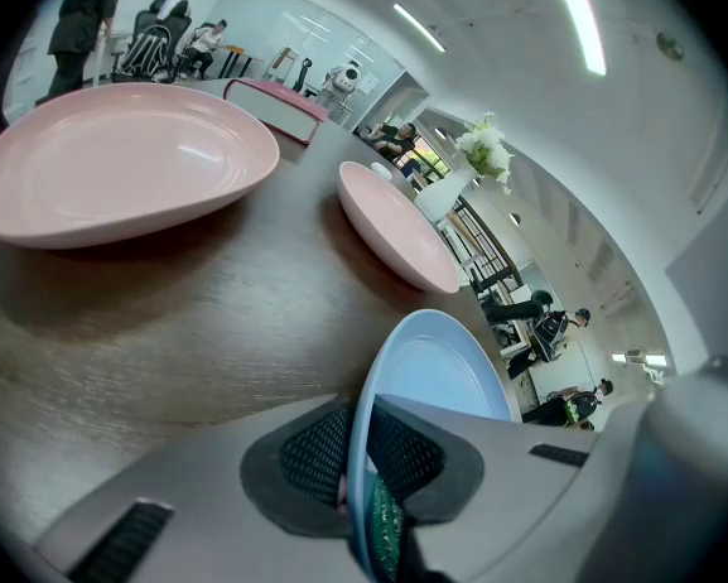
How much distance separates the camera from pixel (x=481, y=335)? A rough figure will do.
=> 35 cm
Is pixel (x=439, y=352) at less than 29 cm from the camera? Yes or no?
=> Yes
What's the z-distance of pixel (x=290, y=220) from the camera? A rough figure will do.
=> 16 cm
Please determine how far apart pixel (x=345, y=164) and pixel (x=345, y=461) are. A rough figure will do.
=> 31 cm
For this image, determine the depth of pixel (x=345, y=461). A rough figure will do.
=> 8 cm
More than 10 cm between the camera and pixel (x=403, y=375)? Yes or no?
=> Yes
